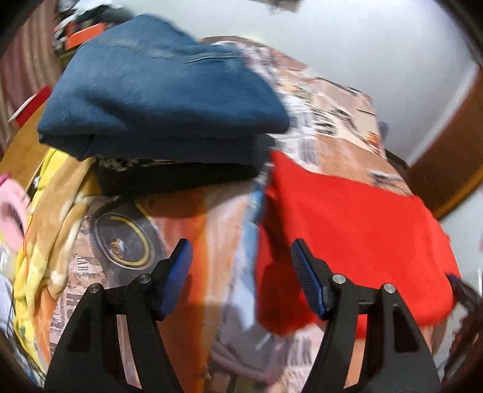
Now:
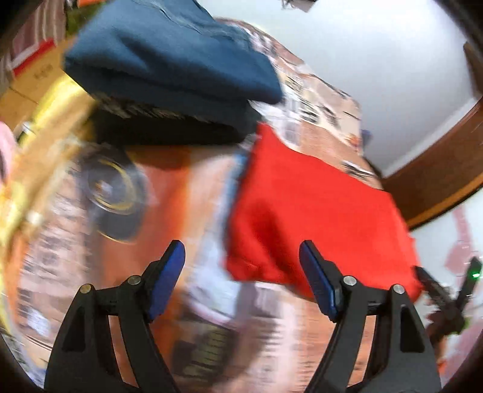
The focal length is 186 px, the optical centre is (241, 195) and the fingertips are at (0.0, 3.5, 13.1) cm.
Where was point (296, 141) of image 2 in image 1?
[316, 160]
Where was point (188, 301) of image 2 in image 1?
[218, 357]
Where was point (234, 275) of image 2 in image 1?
[263, 328]
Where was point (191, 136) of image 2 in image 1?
[203, 176]
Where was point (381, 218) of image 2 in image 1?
[416, 227]
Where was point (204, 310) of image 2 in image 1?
[233, 365]
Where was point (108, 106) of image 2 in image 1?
[103, 161]
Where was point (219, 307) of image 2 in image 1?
[247, 360]
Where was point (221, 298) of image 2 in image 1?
[249, 351]
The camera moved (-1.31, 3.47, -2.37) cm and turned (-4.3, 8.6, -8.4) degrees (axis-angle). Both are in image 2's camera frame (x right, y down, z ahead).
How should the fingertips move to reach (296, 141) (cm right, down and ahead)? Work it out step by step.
Match in image 1: (316, 160)
Lens distortion: too large to triangulate
Depth by eye: about 31.3 cm
Right of the camera: about 9.9 cm
Down from the camera: about -9.7 cm
From the fingertips = (right, down, depth) - fingertips = (9.9, -9.7, 31.3) - (0.0, 3.5, 13.1) = (9.9, -13.2, 18.2) cm
Between the fingers? no
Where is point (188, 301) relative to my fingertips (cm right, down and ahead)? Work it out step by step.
Match in image 1: (218, 357)
Lens distortion: too large to triangulate
Depth by eye: about 14.8 cm
Right of the camera: about -5.0 cm
Down from the camera: about 9.9 cm
From the fingertips = (right, down, depth) - fingertips = (-5.0, 9.9, 14.8) - (0.0, 3.5, 13.1) = (-5.0, 6.4, 1.7) cm
Between the fingers? no
